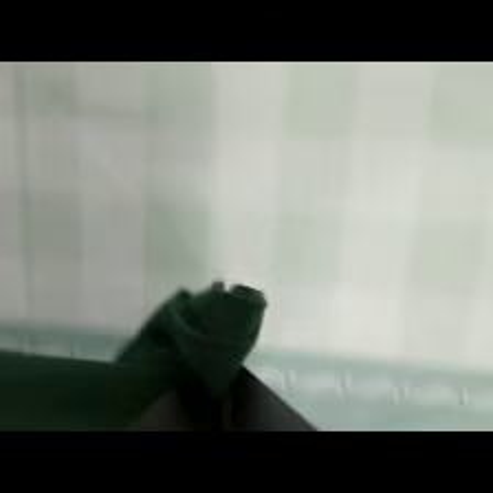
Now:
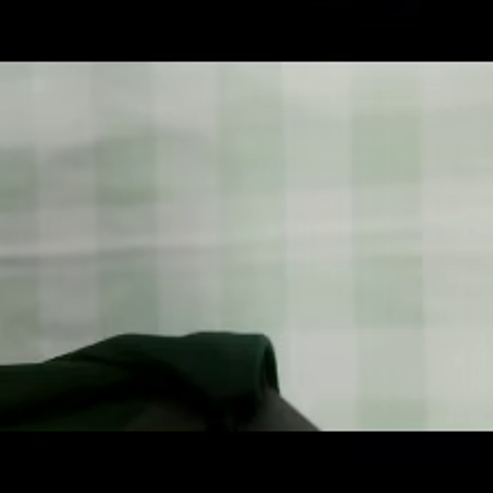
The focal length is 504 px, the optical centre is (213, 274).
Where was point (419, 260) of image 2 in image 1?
out of view
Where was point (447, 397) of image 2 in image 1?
[479, 235]
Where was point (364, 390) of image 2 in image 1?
[399, 223]
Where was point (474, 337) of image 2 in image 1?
out of view
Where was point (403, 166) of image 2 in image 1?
out of view
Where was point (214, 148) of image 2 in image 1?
out of view
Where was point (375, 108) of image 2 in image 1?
out of view
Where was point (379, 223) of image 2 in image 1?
out of view
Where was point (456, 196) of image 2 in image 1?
out of view
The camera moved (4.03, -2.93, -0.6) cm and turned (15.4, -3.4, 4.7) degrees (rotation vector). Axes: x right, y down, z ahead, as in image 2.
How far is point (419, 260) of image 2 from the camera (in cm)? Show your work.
In image 1: out of view, so can't triangulate
Estimated depth ≈ 29.7 cm
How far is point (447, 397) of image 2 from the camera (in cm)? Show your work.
In image 1: (479, 235)
Lens distortion: small
Without the rotation = (479, 235) rotated by (-15.4, 3.4, -4.7) degrees = (523, 348)
Parallax in x = 523 − 447 = 76 px
Pixels from centre = 523 − 213 = 310 px
Depth = (focal length × move right − pixels from centre × move ahead) / parallax = (504 × 4.03 − 310 × (-0.6)) / 76 = (2031.12 − (-186)) / 76 = 2217.12 / 76 = 29.2 cm
